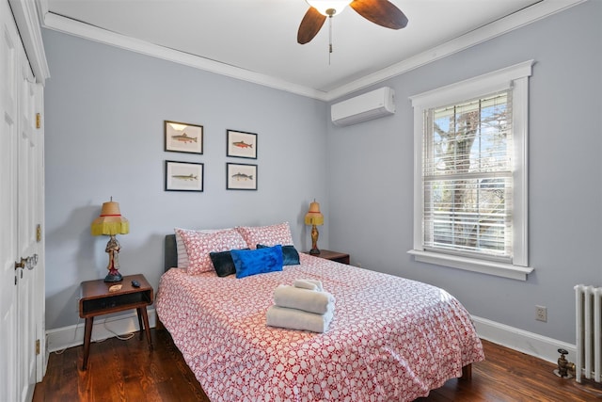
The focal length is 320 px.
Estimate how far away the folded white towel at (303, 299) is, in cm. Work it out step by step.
Edges: (273, 294), (333, 305)
Actual size ≈ 32.4 cm
Size in the image = √((333 - 273)² + (305 - 294)²) = 61 px
Distance from the camera = focal length × actual size / size in the image = 320 × 32.4 / 61 = 170.0 cm
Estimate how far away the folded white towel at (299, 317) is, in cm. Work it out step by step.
Edges: (266, 315), (330, 323)
Actual size ≈ 34.0 cm
Size in the image = √((330 - 266)² + (323 - 315)²) = 64 px
Distance from the camera = focal length × actual size / size in the image = 320 × 34.0 / 64 = 170.0 cm
